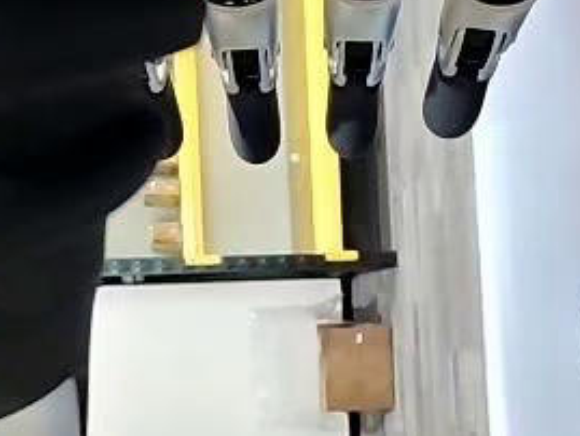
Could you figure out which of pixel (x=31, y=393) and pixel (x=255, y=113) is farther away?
Pixel (x=255, y=113)

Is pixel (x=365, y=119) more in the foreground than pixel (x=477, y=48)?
No

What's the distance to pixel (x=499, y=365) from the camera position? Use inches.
13.5 inches

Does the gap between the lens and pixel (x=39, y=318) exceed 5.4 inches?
No

